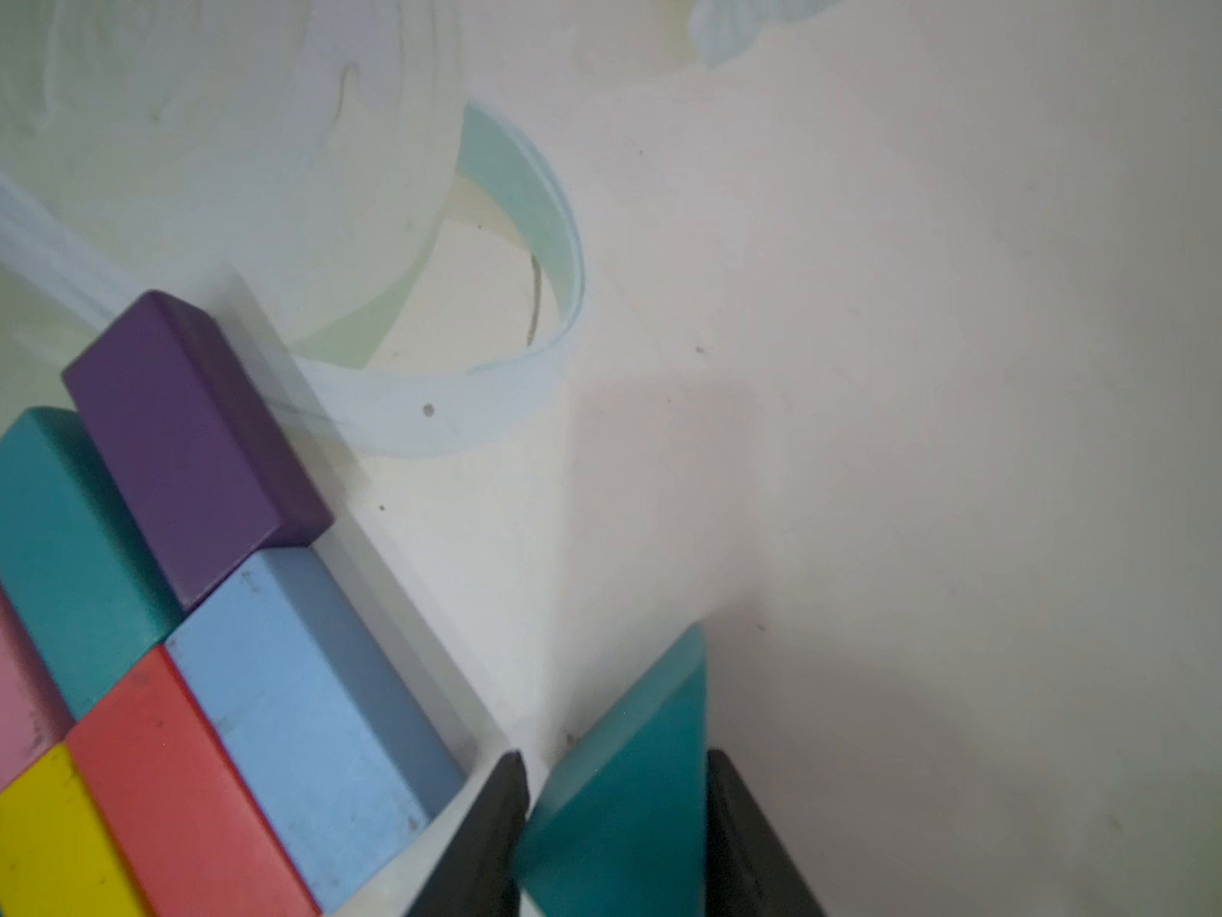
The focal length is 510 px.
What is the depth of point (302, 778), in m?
0.10
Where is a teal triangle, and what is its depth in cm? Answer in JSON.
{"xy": [611, 848], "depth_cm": 7.7}
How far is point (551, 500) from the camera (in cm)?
10.9
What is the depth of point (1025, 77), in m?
0.10
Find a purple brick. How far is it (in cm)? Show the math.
Position in the image: (219, 491)
Edges: (120, 315), (252, 553)
Size in the image = sqrt((252 - 120)^2 + (553 - 315)^2) = 272 px
Actual size ≈ 5.8 cm
Distance from the camera = focal length * actual size / size in the image = 510 * 5.8 / 272 = 10.9 cm
